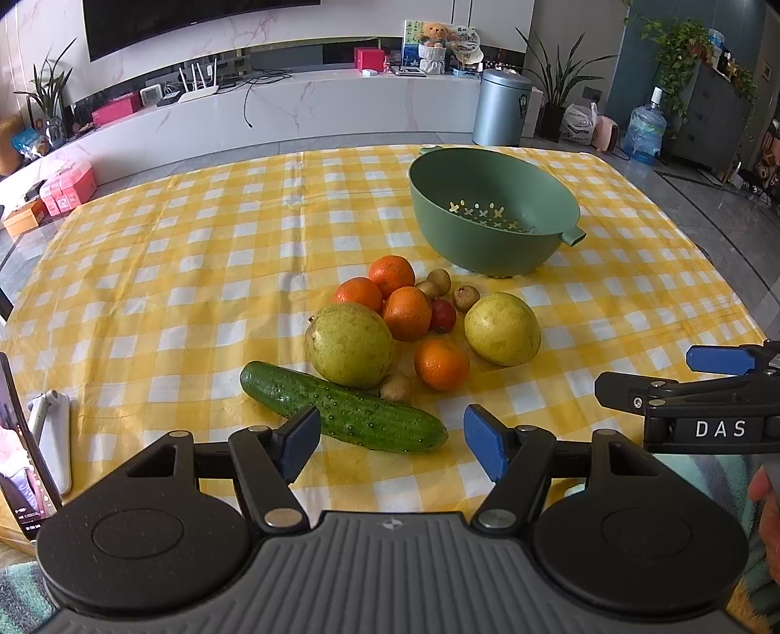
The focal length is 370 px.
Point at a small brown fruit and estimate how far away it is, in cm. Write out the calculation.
Position in the image: (396, 386)
Edges: (380, 385), (412, 391)
Apparent span = √((412 − 380)² + (391 − 385)²) = 33 px
Actual span ≈ 2.4 cm
Distance = focal length × actual span / apparent span = 370 × 2.4 / 33 = 26.9 cm
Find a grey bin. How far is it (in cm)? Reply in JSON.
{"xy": [505, 93], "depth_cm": 134.5}
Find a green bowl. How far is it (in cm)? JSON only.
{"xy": [491, 212], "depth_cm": 46.4}
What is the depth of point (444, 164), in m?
0.422
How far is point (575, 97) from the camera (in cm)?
181.5
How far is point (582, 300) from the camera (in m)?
0.370
